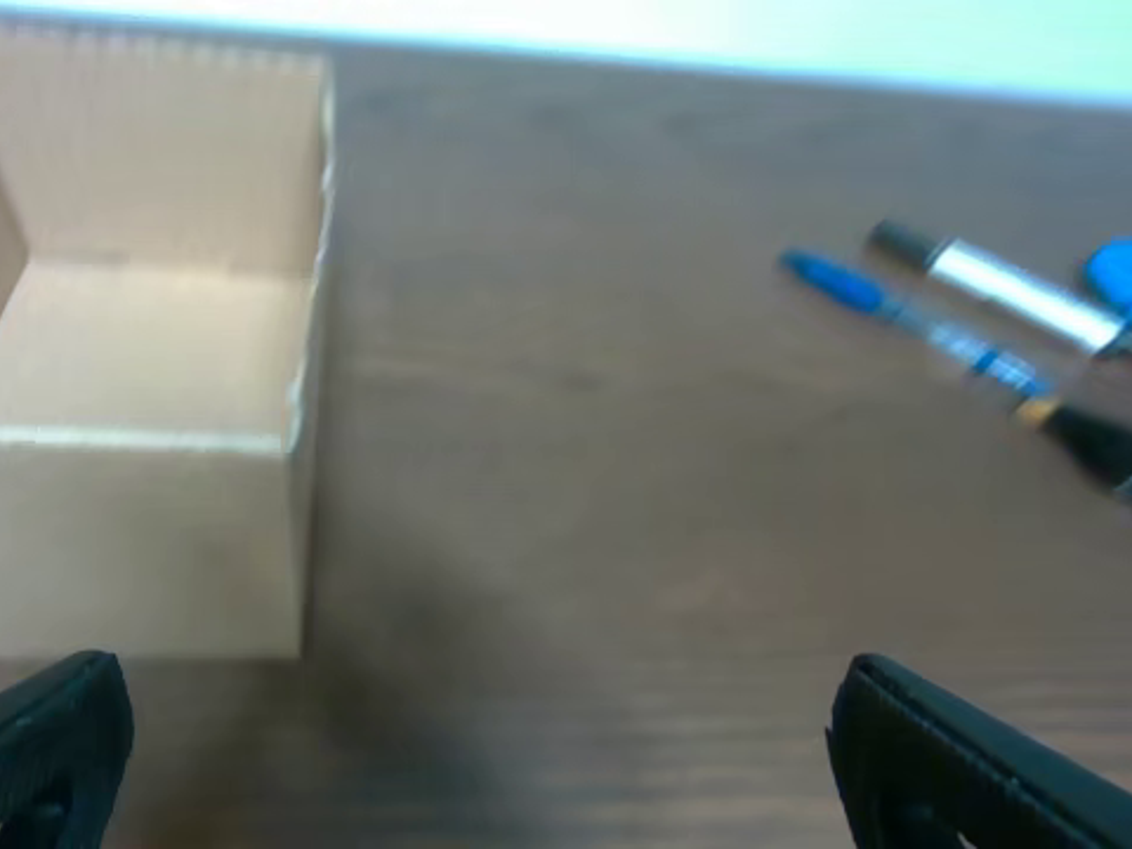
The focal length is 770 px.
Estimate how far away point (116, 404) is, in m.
0.28
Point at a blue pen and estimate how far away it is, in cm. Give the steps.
Position in the image: (838, 281)
Opposite edges: (786, 252), (1049, 395)
Size in pixels = sqrt((1049 - 786)**2 + (395 - 252)**2) = 299 px
Real size ~ 14.5 cm
Distance = focal length * real size / size in pixels = 770 * 14.5 / 299 = 37.3 cm
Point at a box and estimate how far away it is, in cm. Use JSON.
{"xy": [22, 196], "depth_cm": 31.2}
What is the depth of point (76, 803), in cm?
8.4
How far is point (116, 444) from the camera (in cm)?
15.5
